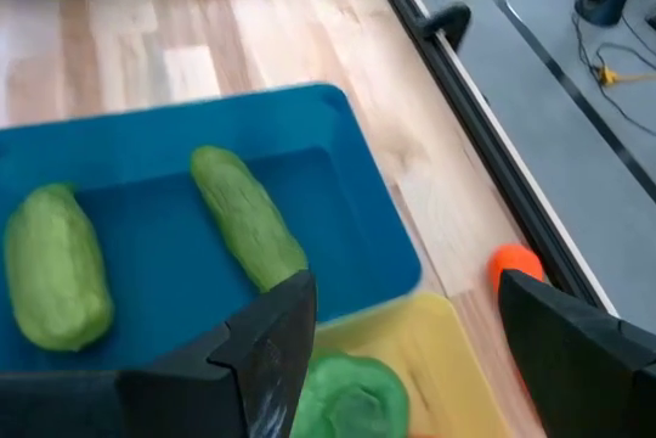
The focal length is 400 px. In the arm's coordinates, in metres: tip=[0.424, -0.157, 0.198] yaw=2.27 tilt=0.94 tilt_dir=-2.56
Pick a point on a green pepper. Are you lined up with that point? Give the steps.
Green pepper: at (355, 402)
Going straight down, the gripper lands at: (352, 376)
Offset right in the image ≈ 0.003 m
Offset up in the image ≈ -0.013 m
Image right, in the arm's axes = (cos(yaw), sin(yaw)) = (cos(2.27), sin(2.27)) = (-0.644, 0.765)
Image up, in the arm's axes = (-sin(yaw), cos(yaw)) = (-0.765, -0.644)
Move = offset right × image right + offset up × image up = 0.003 × (-0.644, 0.765) + (-0.013) × (-0.765, -0.644) = (0.008, 0.011) m
Target = tip + move = (0.424, -0.157) + (0.008, 0.011) = (0.432, -0.146) m
Length of the move = √(0.008² + 0.011²) = 0.014 m
Lined up (within 0.02 m)? 0.014 < 0.02, so yes
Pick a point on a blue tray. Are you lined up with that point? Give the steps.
Blue tray: at (181, 286)
Going straight down, the gripper lands at: (352, 376)
Offset right in the image ≈ -0.121 m
Offset up in the image ≈ 0.073 m
Image right, in the arm's axes = (cos(yaw), sin(yaw)) = (cos(2.27), sin(2.27)) = (-0.644, 0.765)
Image up, in the arm's axes = (-sin(yaw), cos(yaw)) = (-0.765, -0.644)
Move = offset right × image right + offset up × image up = -0.121 × (-0.644, 0.765) + 0.073 × (-0.765, -0.644) = (0.022, -0.140) m
Target = tip + move = (0.424, -0.157) + (0.022, -0.140) = (0.446, -0.297) m
Length of the move = √(0.022² + (-0.140)²) = 0.142 m
Lined up (within 0.02 m)? 0.142 ≥ 0.02, so no
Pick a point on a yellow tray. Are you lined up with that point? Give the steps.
Yellow tray: at (406, 332)
Going straight down, the gripper lands at: (352, 376)
Offset right in the image ≈ 0.050 m
Offset up in the image ≈ 0.047 m
Image right, in the arm's axes = (cos(yaw), sin(yaw)) = (cos(2.27), sin(2.27)) = (-0.644, 0.765)
Image up, in the arm's axes = (-sin(yaw), cos(yaw)) = (-0.765, -0.644)
Move = offset right × image right + offset up × image up = 0.050 × (-0.644, 0.765) + 0.047 × (-0.765, -0.644) = (-0.068, 0.008) m
Target = tip + move = (0.424, -0.157) + (-0.068, 0.008) = (0.356, -0.149) m
Length of the move = √((-0.068)² + 0.008²) = 0.068 m
Lined up (within 0.02 m)? 0.068 ≥ 0.02, so no
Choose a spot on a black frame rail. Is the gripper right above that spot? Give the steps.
Black frame rail: at (448, 20)
Going straight down, the gripper lands at: (352, 376)
Offset right in the image ≈ 0.108 m
Offset up in the image ≈ 0.403 m
Image right, in the arm's axes = (cos(yaw), sin(yaw)) = (cos(2.27), sin(2.27)) = (-0.644, 0.765)
Image up, in the arm's axes = (-sin(yaw), cos(yaw)) = (-0.765, -0.644)
Move = offset right × image right + offset up × image up = 0.108 × (-0.644, 0.765) + 0.403 × (-0.765, -0.644) = (-0.378, -0.177) m
Target = tip + move = (0.424, -0.157) + (-0.378, -0.177) = (0.046, -0.334) m
Length of the move = √((-0.378)² + (-0.177)²) = 0.417 m
Lined up (within 0.02 m)? 0.417 ≥ 0.02, so no
